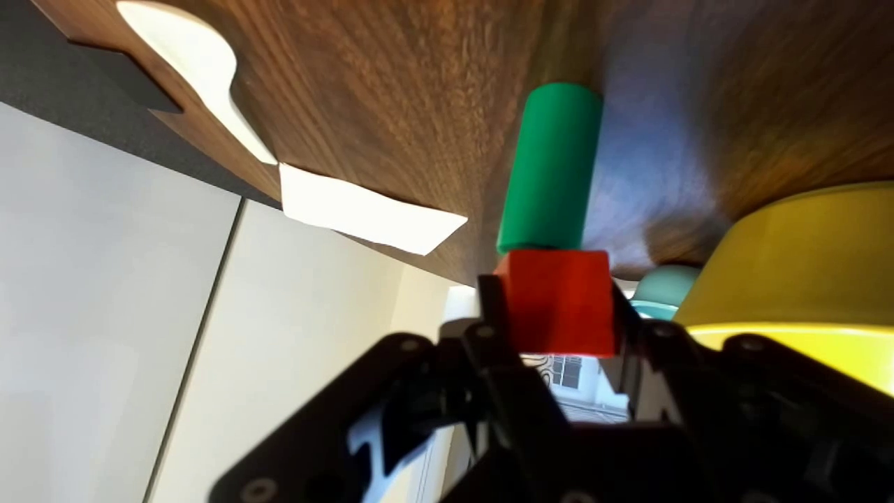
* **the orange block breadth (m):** 0.03
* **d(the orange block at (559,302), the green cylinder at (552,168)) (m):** 0.05
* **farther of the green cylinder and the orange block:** green cylinder
